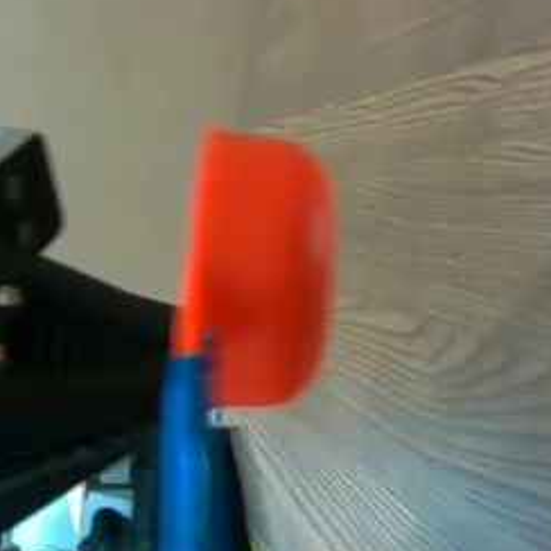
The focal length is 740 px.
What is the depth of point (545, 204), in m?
0.37
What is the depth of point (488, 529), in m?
0.39
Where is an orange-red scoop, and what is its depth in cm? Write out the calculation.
Location: (265, 226)
Endpoints: (240, 405), (277, 139)
Apparent size = √((277 - 240)² + (405 - 139)²) = 269 px
True size ≈ 5.9 cm
Depth = focal length · true size / apparent size = 740 · 5.9 / 269 = 16.2 cm
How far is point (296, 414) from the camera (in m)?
0.67
